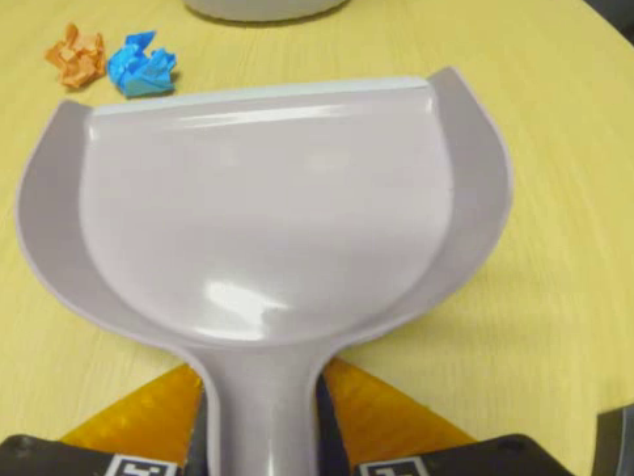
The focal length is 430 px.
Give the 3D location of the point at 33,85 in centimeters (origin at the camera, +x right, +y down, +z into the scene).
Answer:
(-24.5, -14.7, 29.5)

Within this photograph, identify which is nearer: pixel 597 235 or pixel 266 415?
pixel 266 415

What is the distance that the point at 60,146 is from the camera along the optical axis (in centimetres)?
17.6

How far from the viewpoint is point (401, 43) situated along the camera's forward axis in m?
0.33

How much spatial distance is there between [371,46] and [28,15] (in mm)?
432

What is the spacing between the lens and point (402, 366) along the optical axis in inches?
7.36

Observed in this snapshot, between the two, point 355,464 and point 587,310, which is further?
point 587,310

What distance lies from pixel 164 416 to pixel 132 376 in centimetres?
8.8

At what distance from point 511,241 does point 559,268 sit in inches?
1.37

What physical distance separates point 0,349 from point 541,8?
0.62 m

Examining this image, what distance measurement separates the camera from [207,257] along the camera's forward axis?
176 millimetres

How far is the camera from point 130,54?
282mm

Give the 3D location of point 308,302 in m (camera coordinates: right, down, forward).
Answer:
(-0.003, 0.028, 0.168)

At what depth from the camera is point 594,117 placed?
0.29 m

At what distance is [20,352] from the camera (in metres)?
0.17

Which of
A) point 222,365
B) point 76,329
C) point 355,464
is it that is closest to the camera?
point 355,464

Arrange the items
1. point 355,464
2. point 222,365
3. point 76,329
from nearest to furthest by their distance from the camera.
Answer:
point 355,464 < point 222,365 < point 76,329

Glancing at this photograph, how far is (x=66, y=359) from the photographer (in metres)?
0.18

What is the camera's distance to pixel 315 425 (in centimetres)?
10.4

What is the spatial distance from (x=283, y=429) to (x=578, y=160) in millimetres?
274

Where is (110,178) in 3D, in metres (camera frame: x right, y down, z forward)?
(-0.098, -0.031, 0.189)

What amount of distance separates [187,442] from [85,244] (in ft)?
0.40
